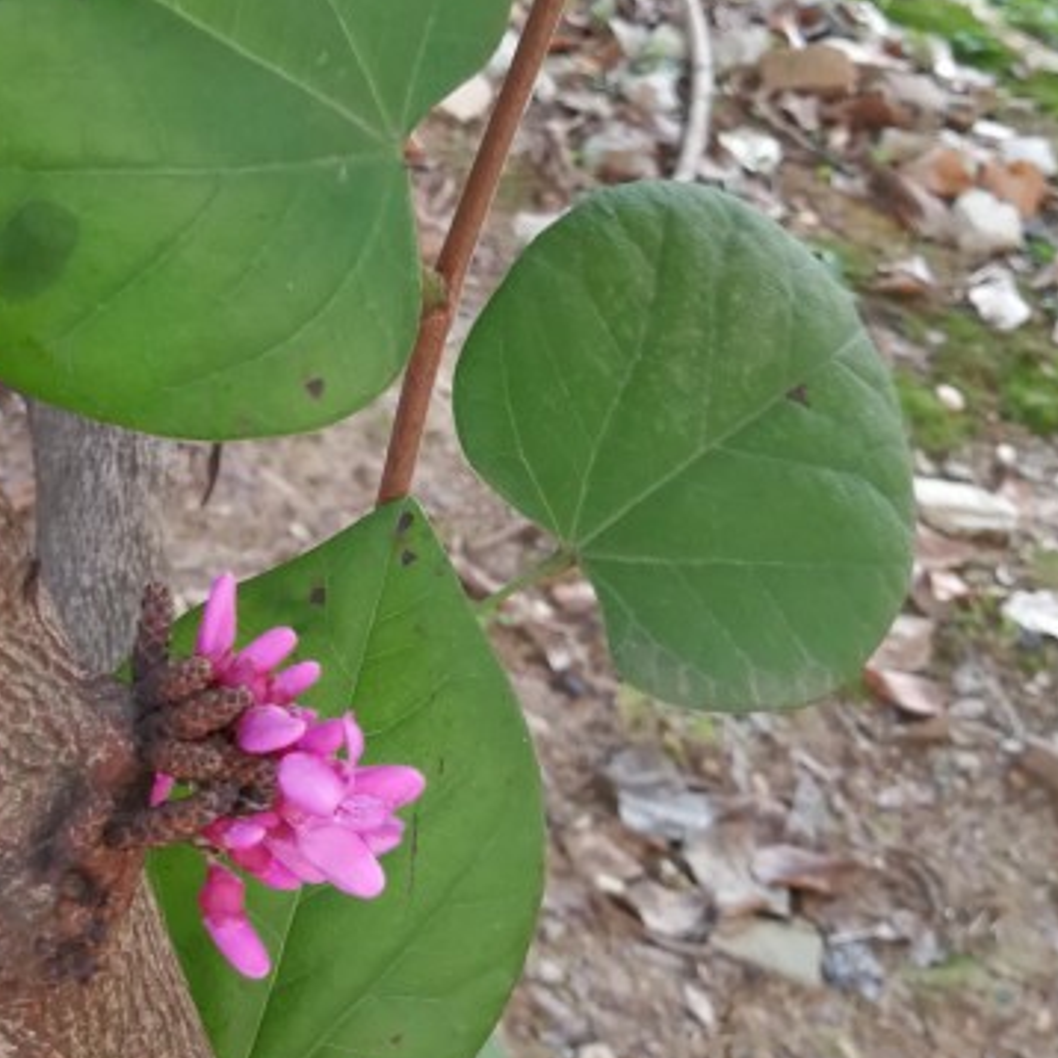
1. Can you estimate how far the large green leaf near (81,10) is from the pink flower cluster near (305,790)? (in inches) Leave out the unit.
3.5
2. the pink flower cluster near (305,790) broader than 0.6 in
yes
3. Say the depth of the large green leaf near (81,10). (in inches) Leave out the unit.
12.9
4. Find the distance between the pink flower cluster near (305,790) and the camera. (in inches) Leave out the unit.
12.4
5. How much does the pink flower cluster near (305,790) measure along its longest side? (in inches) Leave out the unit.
1.7
